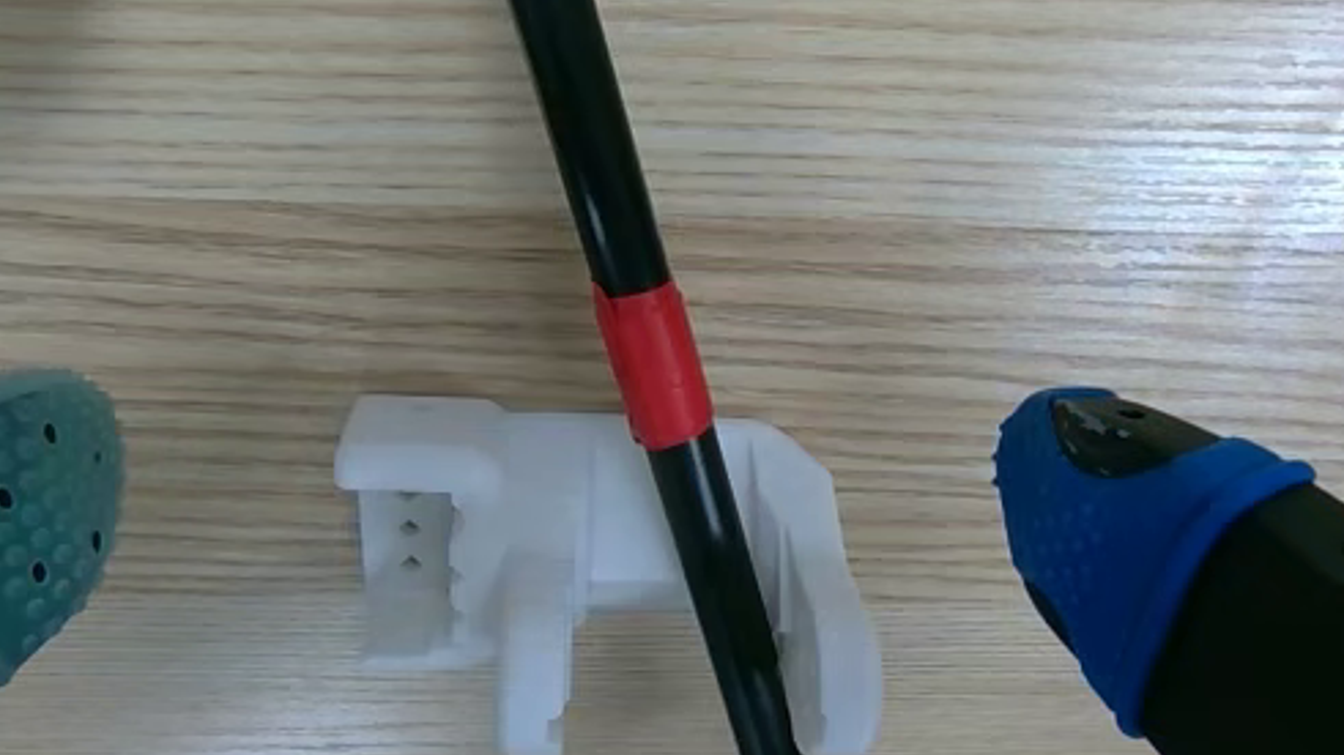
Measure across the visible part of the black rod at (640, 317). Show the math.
Physical span ≈ 1.3 cm
Edges: (599, 330), (683, 305)
Span in the image = √((683 - 599)² + (330 - 305)²) = 88 px
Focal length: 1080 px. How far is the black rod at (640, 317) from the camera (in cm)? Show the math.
Distance from the camera = focal length · physical span / span in the image = 1080 · 1.3 / 88 = 16.0 cm
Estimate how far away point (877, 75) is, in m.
0.174
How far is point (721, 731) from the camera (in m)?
0.241
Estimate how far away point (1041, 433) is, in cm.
10.8
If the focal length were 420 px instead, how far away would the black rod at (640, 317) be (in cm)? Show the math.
Distance from the camera = focal length · physical span / span in the image = 420 · 1.3 / 88 = 6.2 cm
